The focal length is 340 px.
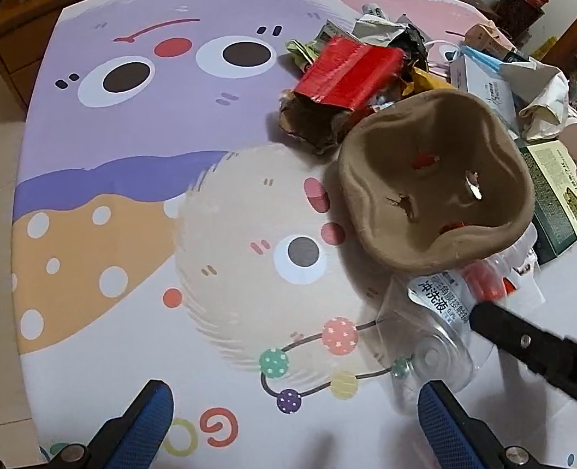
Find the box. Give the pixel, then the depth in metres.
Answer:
(560,192), 0.216 metres

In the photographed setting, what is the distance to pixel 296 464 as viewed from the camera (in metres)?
0.140

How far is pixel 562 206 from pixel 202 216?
27.3 centimetres

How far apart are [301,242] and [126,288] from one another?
100 millimetres

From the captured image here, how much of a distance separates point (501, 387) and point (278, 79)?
0.895ft

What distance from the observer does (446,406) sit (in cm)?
8.2

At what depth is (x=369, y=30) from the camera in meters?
0.239

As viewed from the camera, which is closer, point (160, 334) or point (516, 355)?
point (516, 355)

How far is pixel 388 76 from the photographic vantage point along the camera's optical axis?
0.653 feet

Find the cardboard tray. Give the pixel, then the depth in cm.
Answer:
(435, 180), 20.2 cm

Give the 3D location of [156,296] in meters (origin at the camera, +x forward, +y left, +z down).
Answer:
(0.165, 0.069, 0.030)

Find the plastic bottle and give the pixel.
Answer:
(430,339)

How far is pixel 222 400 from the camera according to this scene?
0.149 m

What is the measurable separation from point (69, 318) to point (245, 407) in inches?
4.25

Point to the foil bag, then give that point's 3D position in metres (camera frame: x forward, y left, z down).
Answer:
[349, 75], at (0.197, -0.038, -0.104)

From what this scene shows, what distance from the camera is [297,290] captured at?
178 mm

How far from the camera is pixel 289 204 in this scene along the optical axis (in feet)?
0.652

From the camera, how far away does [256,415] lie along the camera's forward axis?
5.82 inches

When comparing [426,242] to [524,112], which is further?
[524,112]

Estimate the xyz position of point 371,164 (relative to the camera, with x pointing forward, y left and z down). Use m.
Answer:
(0.197, -0.049, -0.043)
